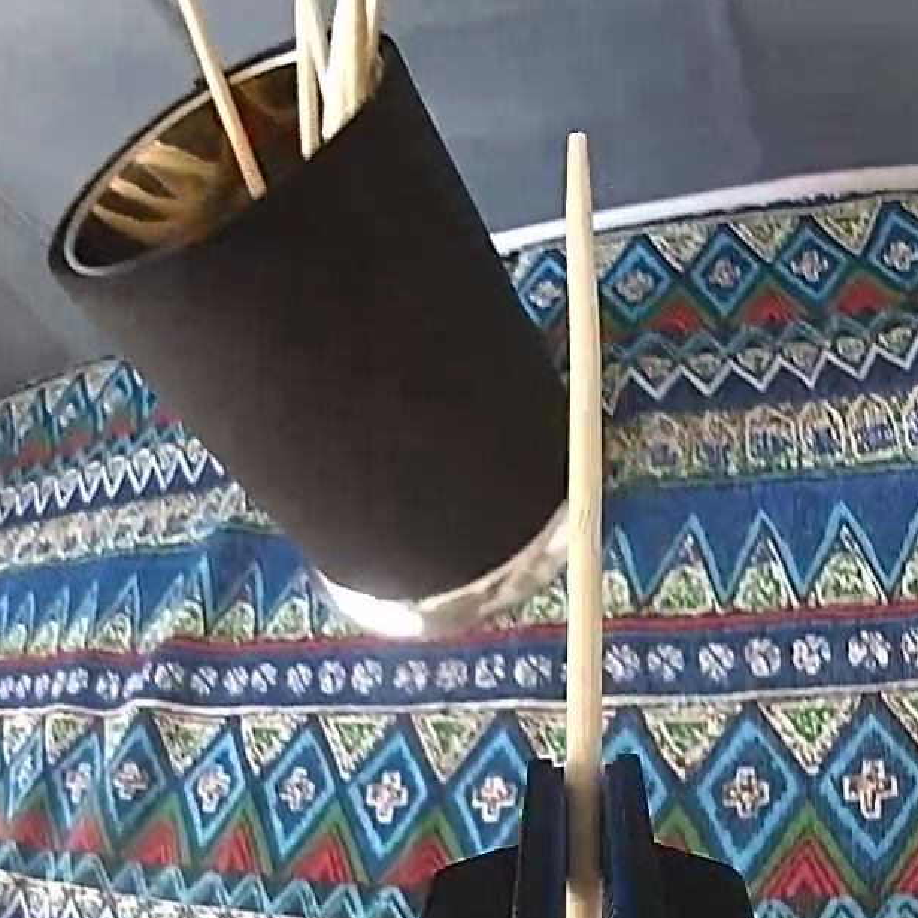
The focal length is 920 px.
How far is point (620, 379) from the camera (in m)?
0.340
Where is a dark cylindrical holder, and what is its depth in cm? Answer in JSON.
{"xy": [345, 345], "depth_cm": 21.7}
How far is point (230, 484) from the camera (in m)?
0.383
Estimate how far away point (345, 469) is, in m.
0.249
